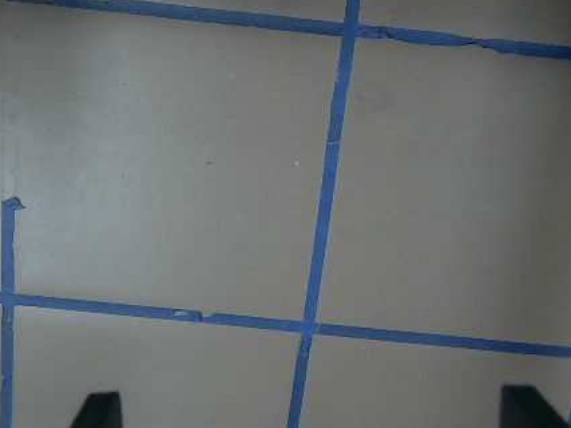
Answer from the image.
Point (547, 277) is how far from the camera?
20.3 inches.
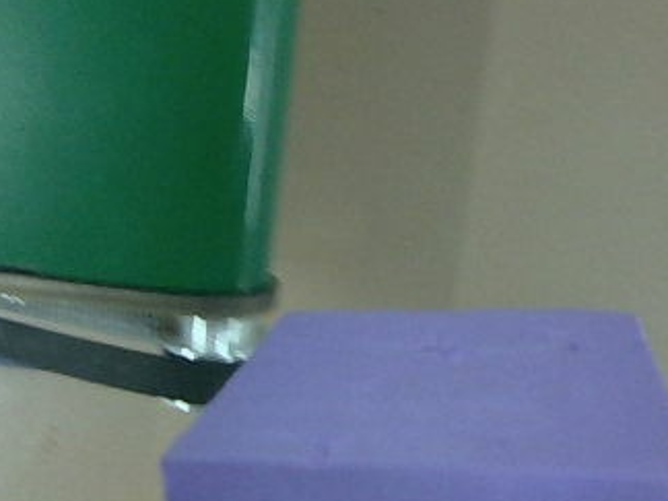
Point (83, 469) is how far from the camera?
12.2 inches.
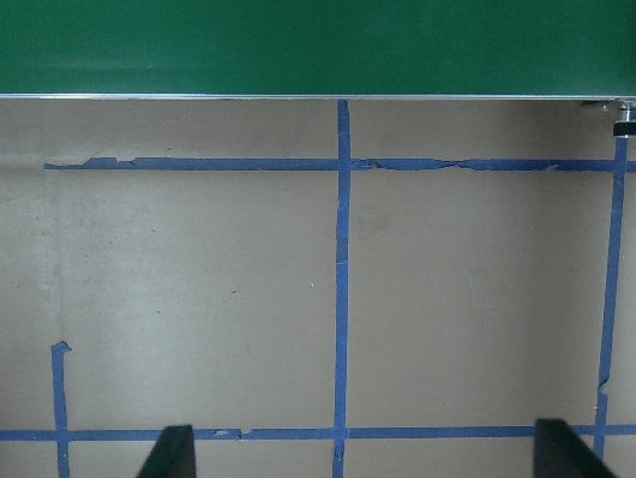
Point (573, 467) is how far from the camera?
4.8 inches.
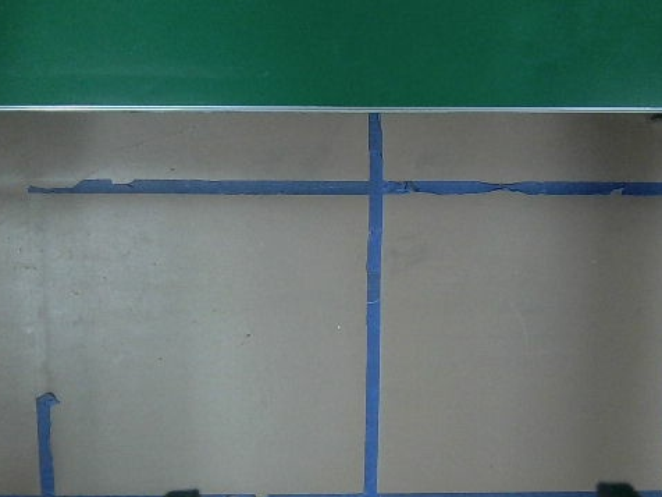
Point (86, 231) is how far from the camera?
18.6 inches.
